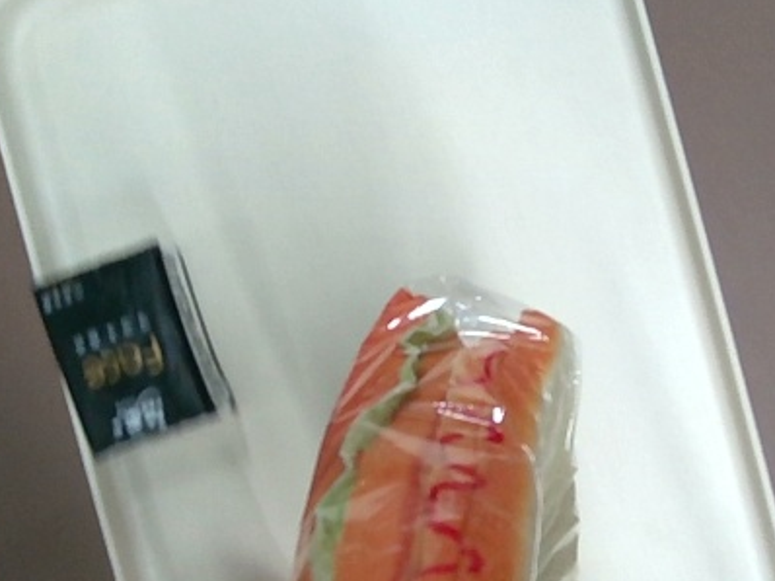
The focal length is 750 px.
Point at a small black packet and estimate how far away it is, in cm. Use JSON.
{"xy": [129, 338], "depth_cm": 28.6}
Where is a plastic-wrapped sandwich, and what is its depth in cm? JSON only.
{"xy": [441, 519], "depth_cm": 11.2}
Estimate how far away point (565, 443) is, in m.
0.147
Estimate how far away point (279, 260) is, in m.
0.311
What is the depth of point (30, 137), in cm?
31.1
